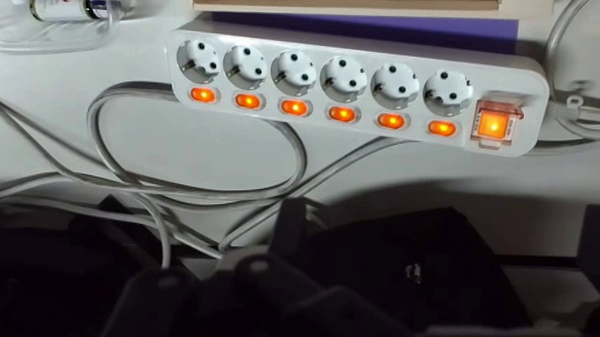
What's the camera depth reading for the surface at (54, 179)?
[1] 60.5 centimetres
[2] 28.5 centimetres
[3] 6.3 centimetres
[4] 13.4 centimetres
1
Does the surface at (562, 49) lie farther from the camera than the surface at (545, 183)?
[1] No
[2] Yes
1
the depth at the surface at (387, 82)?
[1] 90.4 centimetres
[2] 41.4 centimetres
2
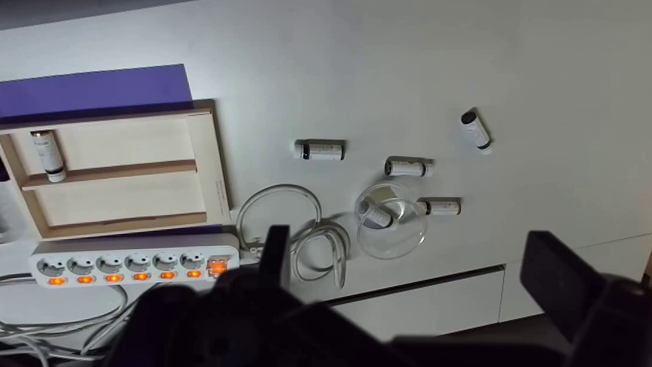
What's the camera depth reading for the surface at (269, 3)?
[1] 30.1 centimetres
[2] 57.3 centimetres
2
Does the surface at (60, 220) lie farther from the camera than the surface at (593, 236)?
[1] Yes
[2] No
2
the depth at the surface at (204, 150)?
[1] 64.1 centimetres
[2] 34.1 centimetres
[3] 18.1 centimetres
1
